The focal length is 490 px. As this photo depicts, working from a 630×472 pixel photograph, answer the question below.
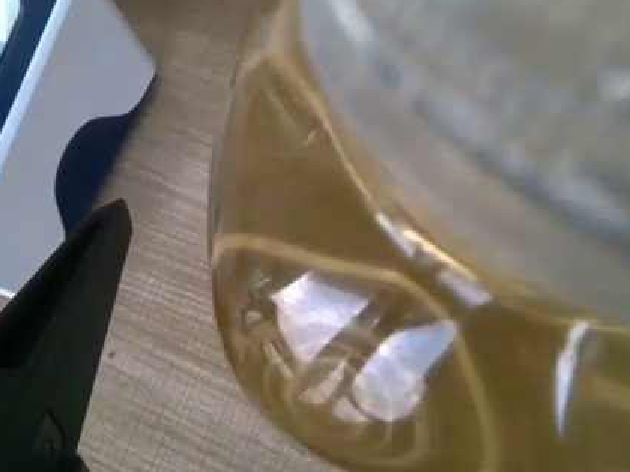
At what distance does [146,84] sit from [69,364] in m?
0.132

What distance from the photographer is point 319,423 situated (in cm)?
17.1

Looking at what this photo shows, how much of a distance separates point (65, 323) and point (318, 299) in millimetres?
105

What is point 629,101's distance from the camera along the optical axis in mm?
205

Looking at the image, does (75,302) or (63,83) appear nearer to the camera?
(75,302)

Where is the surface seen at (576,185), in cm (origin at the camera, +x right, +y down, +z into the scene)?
(10.2, -2.0, 19.6)

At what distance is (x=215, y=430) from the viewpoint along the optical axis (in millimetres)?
177

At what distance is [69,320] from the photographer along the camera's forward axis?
0.084 meters

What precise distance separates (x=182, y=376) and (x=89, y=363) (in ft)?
0.306

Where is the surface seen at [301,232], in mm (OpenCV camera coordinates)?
(-5, -1, 184)

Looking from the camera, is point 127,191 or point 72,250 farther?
point 127,191

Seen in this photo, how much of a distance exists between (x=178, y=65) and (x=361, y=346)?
0.145 metres

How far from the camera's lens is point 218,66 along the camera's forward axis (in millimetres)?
215

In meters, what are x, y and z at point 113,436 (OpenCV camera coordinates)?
(-0.075, 0.075, 0.176)

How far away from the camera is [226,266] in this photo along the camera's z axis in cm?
18.2

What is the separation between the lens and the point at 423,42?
205mm

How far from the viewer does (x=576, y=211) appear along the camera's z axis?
193 millimetres

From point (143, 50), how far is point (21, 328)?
13.2 centimetres

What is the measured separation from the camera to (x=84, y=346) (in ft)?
0.298

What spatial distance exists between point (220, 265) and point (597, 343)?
0.138 m

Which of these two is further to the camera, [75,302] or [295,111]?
[295,111]

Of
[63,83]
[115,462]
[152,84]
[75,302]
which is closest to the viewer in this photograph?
[75,302]

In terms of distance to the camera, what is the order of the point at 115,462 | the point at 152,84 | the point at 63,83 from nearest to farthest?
1. the point at 63,83
2. the point at 115,462
3. the point at 152,84
